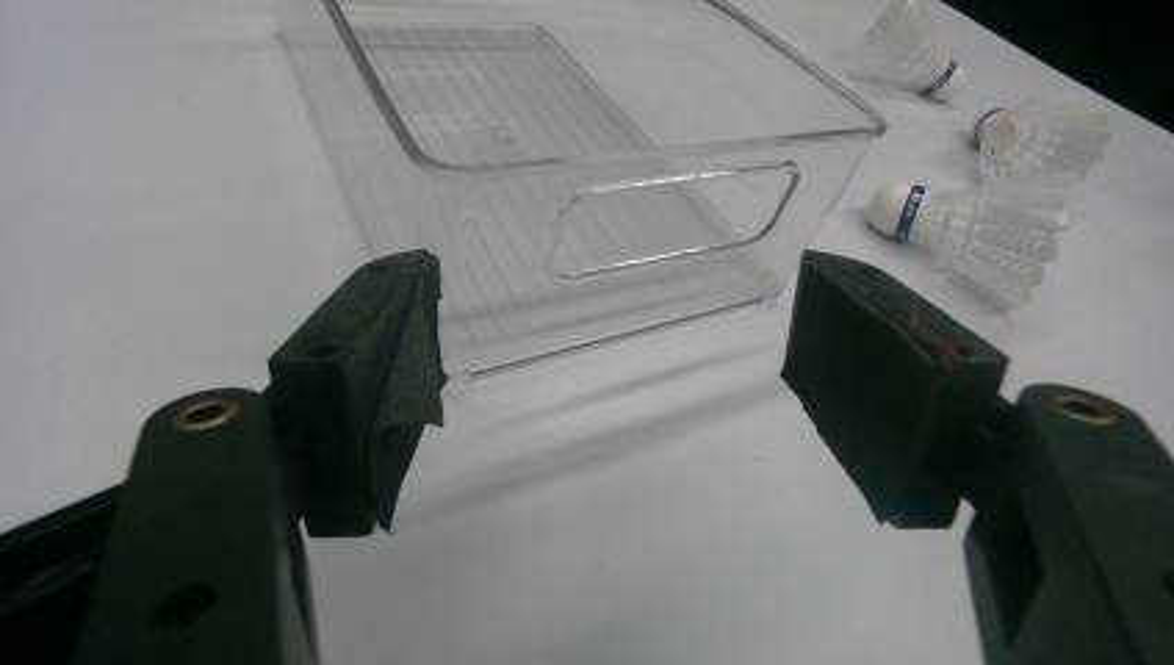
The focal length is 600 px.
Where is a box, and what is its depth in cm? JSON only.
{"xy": [560, 200], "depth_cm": 15.0}
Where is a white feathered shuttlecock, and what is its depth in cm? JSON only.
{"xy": [1042, 137], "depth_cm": 36.3}
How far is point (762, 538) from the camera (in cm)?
17.2
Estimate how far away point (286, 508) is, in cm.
6.2
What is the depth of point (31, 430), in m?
0.15
